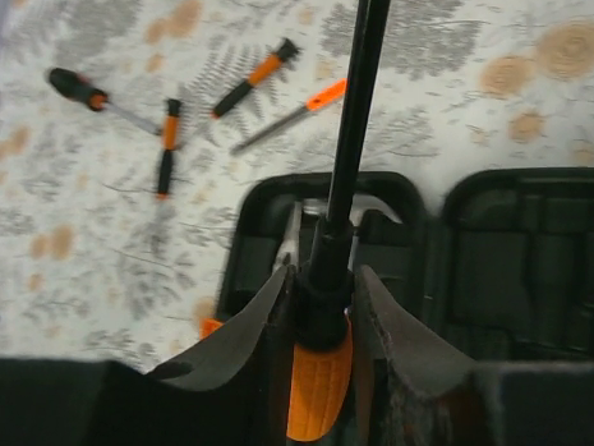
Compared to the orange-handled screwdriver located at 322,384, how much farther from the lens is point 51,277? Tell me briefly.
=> About 37.7 cm further away.
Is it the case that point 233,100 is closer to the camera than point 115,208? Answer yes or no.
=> yes
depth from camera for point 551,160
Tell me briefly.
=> Estimated at 28.8 cm.
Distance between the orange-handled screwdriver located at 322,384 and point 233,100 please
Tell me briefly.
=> Straight line: 32.2 cm.
